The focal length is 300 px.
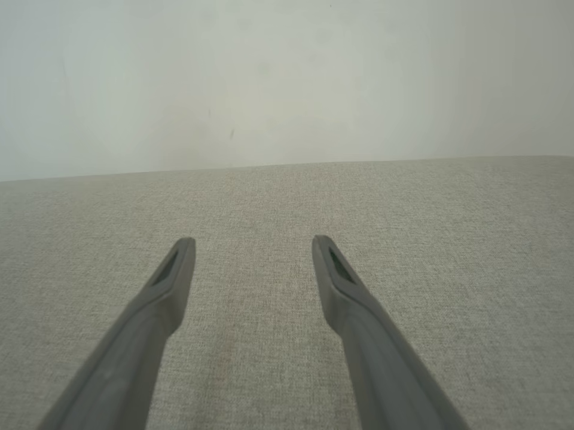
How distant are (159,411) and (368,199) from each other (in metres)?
0.21

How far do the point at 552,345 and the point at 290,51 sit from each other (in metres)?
0.44

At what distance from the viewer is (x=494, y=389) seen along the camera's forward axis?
4.73 inches

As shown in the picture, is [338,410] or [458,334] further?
[458,334]

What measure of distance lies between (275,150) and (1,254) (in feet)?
1.27

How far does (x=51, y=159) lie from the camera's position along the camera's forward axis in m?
0.53

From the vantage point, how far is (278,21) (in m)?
0.42

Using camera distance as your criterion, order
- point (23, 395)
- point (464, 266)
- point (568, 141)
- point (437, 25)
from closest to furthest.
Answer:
point (23, 395) → point (464, 266) → point (437, 25) → point (568, 141)

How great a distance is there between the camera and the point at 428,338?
14.0 centimetres

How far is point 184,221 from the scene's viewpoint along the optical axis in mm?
236

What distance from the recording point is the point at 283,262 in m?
0.19

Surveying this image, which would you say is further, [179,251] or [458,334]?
[458,334]

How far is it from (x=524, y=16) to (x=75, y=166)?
741mm

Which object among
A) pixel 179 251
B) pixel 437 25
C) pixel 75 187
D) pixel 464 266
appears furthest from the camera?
pixel 437 25

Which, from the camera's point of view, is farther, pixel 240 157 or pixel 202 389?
pixel 240 157

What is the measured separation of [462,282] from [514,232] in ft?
0.24

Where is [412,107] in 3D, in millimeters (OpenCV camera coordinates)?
(185, -158, 460)

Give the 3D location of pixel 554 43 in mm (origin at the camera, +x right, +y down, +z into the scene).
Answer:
(352, -226, 409)

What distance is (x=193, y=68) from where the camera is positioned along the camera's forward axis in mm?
450

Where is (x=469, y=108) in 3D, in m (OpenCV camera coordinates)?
(0.265, -0.154, 0.455)

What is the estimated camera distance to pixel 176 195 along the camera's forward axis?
284mm

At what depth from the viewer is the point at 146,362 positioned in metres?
0.07

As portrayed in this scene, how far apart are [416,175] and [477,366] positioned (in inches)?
8.04
